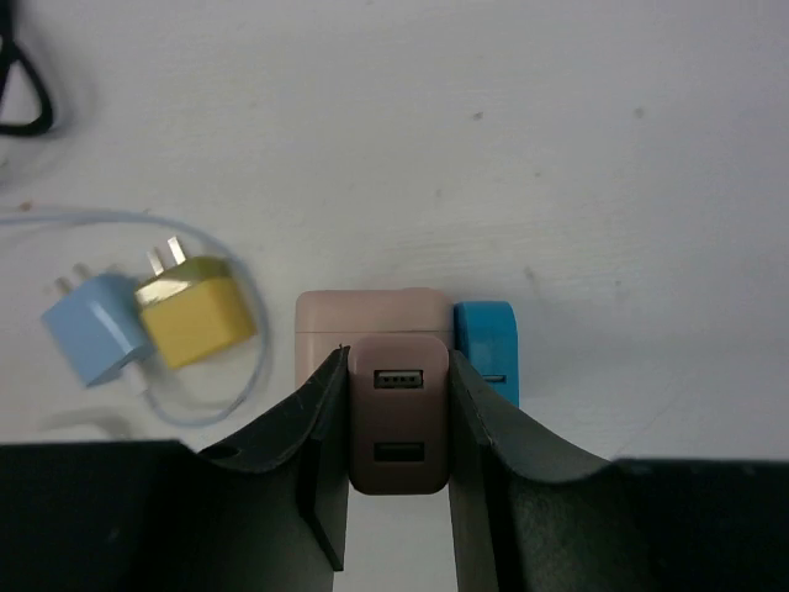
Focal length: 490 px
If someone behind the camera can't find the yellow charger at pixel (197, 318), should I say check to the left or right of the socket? left
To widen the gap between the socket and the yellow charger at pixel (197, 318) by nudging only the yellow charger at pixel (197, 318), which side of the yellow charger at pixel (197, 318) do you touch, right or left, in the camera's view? right
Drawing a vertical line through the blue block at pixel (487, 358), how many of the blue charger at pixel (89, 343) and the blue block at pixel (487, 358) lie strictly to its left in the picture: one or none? one
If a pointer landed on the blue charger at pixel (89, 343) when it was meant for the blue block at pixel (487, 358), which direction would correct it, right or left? right
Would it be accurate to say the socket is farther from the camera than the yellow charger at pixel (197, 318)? no
